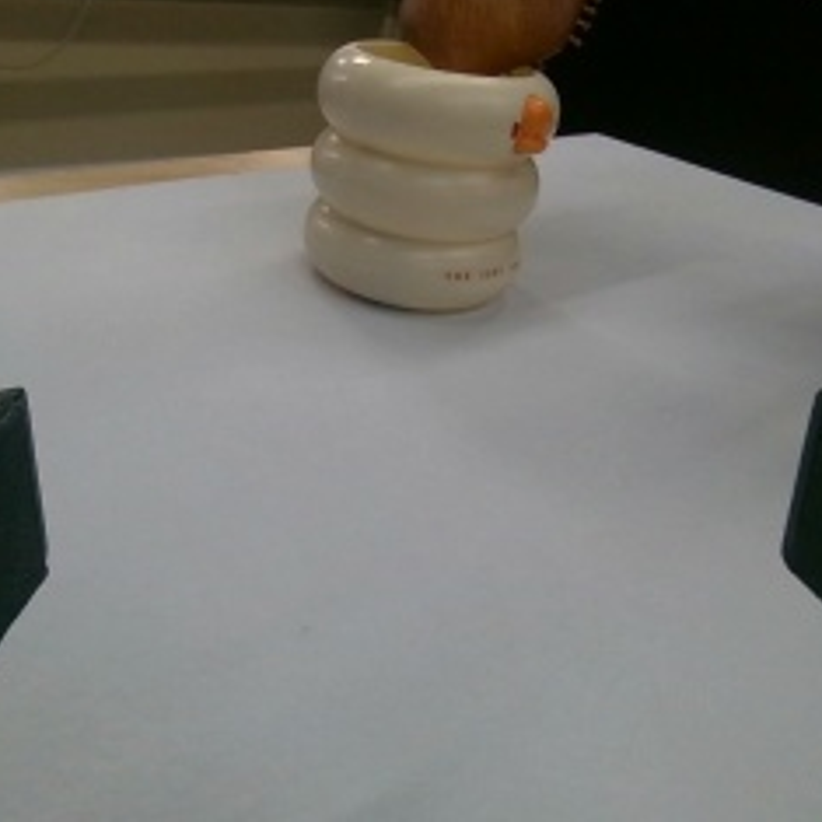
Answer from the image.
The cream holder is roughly 3.8 inches across.
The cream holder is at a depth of 11.7 inches.
